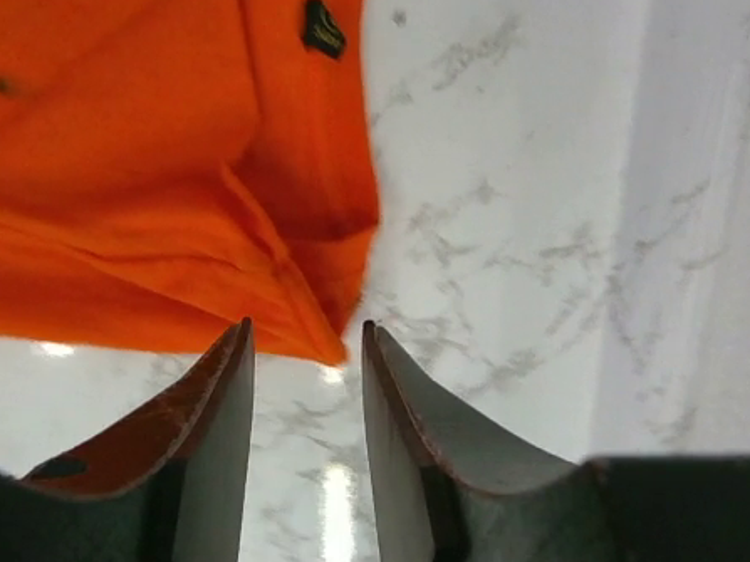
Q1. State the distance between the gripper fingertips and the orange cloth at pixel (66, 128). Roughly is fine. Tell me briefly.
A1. From the end effector fingertips to the orange cloth at pixel (66, 128) it is 5 inches.

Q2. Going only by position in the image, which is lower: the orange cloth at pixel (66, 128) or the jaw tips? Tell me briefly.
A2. The jaw tips are lower in the image.

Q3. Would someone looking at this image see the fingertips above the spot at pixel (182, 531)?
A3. Yes.

